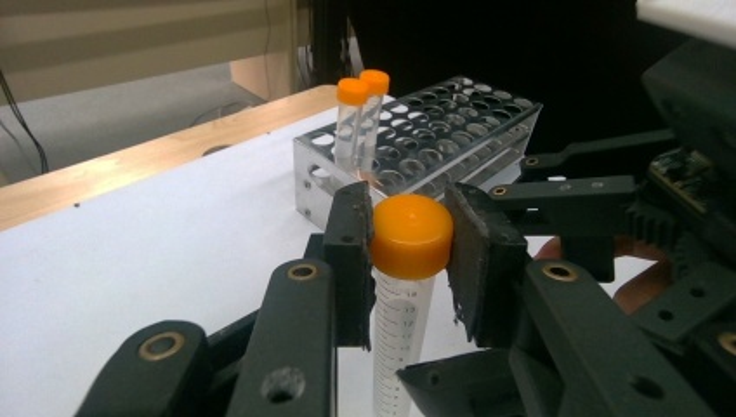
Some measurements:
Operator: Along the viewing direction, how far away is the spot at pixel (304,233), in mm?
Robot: 320 millimetres
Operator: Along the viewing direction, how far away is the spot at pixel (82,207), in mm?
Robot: 320 millimetres
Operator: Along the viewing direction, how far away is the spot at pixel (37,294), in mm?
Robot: 253 millimetres
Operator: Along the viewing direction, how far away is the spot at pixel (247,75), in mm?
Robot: 2077 millimetres
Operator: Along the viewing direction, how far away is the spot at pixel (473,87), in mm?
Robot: 408 millimetres
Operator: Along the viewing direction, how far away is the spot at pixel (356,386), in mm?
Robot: 223 millimetres
